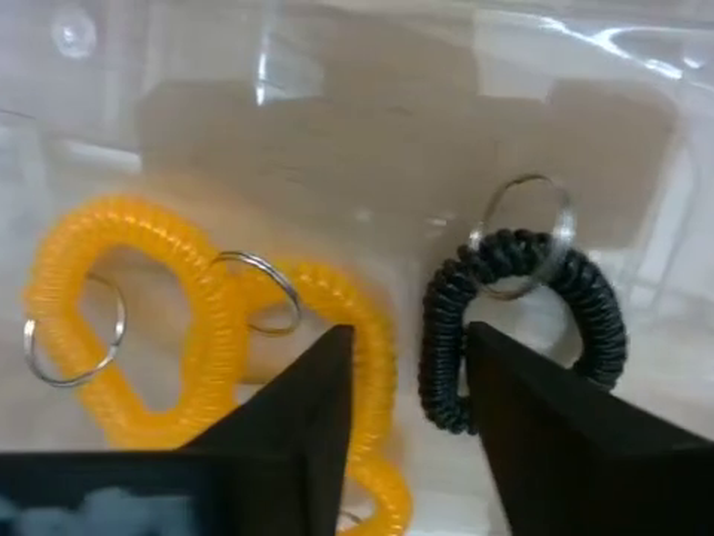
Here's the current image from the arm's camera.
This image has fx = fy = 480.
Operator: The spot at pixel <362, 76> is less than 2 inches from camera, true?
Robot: Nope.
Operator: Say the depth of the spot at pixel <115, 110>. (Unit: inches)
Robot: Roughly 3.7 inches.
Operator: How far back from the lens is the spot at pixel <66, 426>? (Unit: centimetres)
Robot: Roughly 13.4 centimetres.
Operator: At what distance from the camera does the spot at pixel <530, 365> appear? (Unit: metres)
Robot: Roughly 0.081 metres.
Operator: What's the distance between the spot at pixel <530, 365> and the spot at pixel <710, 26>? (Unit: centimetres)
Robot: Roughly 7.0 centimetres.
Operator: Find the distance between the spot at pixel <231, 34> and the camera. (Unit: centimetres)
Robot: Roughly 8.8 centimetres.
